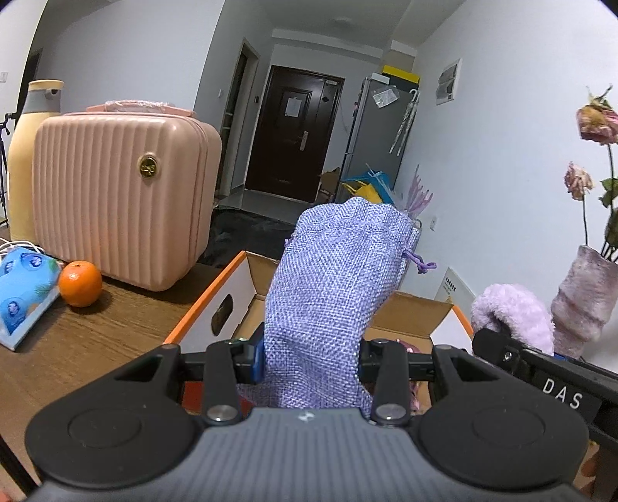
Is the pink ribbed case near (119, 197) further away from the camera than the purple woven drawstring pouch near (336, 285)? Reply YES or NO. YES
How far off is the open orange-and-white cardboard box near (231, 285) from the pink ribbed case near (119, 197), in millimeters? 183 mm
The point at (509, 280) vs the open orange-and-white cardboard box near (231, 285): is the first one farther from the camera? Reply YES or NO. YES
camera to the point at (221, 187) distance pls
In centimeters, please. 384.7 cm
